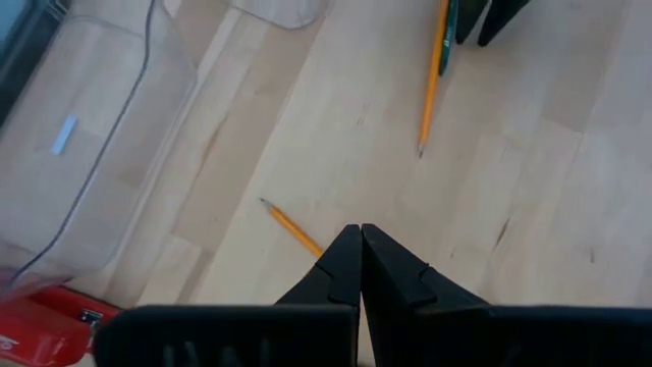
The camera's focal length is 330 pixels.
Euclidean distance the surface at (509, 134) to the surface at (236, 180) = 26.9 cm
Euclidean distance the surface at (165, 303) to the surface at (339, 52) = 28.9 cm
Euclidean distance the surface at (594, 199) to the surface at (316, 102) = 28.5 cm
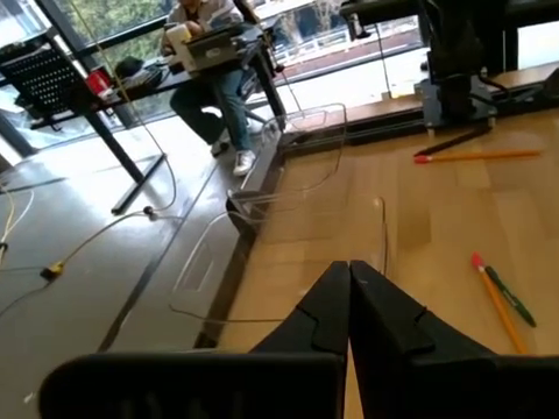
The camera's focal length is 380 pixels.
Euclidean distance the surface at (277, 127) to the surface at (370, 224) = 45.2 cm
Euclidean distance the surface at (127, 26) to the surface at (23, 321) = 278.6 cm
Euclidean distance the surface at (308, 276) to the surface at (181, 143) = 337.2 cm
